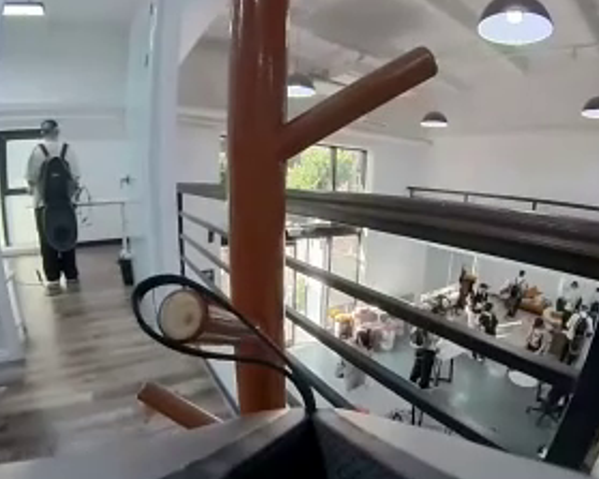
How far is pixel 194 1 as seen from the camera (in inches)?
70.32

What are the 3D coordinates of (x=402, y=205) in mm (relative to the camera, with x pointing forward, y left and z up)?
(563, -184, 62)

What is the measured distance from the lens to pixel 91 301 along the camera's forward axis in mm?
2709

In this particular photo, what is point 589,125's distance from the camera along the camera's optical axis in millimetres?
3968

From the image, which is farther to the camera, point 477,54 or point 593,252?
point 477,54

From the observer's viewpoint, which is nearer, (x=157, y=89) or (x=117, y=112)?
(x=157, y=89)

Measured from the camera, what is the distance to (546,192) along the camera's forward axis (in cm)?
482.9

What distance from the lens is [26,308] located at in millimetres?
2402

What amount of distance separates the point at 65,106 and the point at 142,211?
3.151 meters

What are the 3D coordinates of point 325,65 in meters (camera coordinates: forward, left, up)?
(5.360, -0.435, 3.075)

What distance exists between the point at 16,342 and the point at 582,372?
8.268ft

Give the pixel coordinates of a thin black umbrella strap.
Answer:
(235,331)

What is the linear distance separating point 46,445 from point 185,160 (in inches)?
182.40

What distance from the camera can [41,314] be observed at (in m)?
2.329

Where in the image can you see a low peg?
(181, 314)

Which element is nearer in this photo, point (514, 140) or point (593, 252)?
point (593, 252)

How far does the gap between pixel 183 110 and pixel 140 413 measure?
15.000ft

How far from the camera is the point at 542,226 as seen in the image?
14.14 inches

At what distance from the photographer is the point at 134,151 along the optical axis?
2.367m
